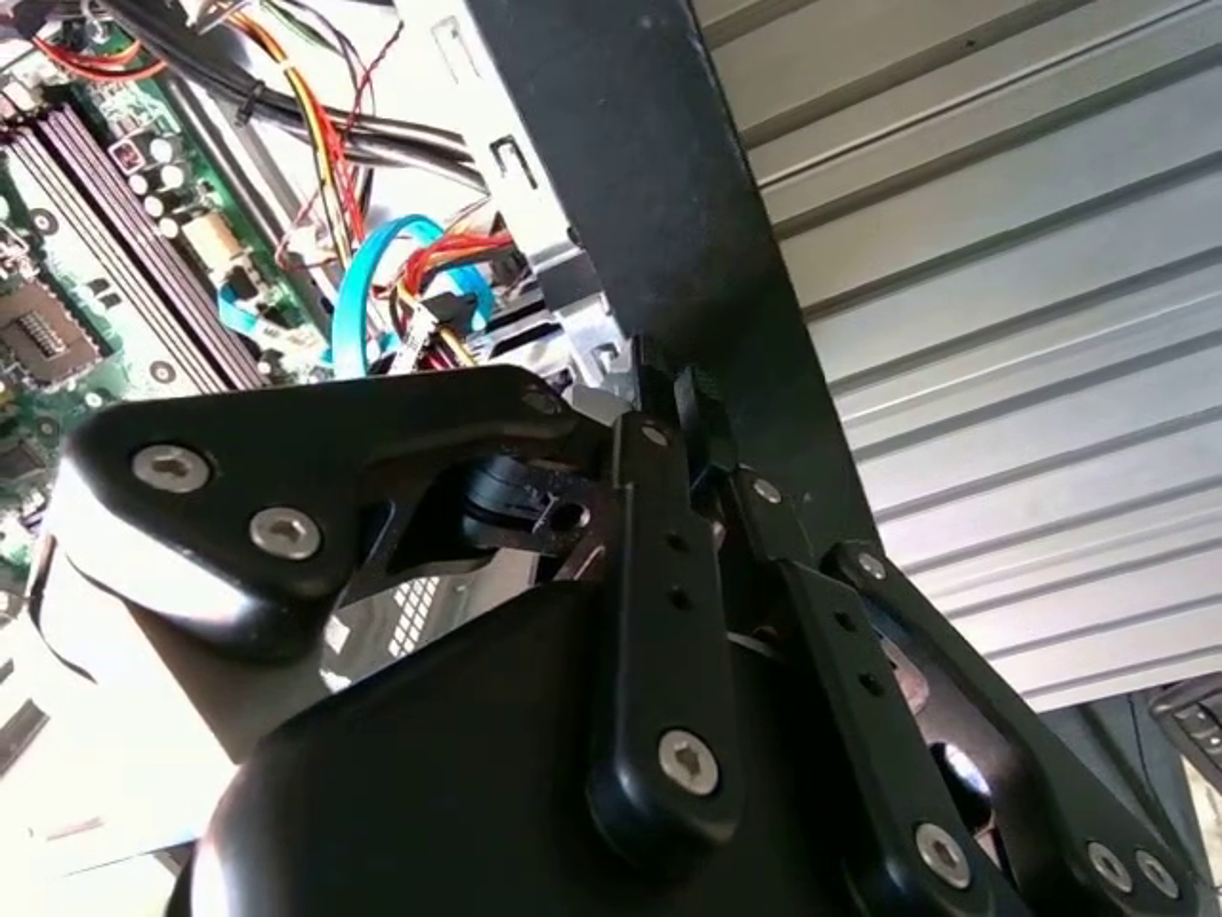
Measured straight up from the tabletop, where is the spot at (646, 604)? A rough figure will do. Measured up from the tabletop, the spot at (646, 604) is at 26 cm.
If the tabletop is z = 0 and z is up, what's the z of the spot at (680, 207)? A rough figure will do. Measured up from the tabletop, the spot at (680, 207) is at 18 cm.
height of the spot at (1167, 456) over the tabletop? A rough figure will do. The spot at (1167, 456) is 0 cm above the tabletop.
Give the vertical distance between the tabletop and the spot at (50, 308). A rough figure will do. The spot at (50, 308) is 2 cm above the tabletop.
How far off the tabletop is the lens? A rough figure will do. The lens's height over the tabletop is 33 cm.
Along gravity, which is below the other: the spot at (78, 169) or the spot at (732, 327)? Of the spot at (78, 169) and the spot at (732, 327), the spot at (78, 169) is lower.
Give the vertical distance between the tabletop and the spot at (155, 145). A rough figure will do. The spot at (155, 145) is 3 cm above the tabletop.
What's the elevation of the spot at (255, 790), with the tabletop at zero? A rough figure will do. Relative to the tabletop, the height of the spot at (255, 790) is 29 cm.
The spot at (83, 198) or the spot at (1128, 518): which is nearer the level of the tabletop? The one that's lower is the spot at (1128, 518).
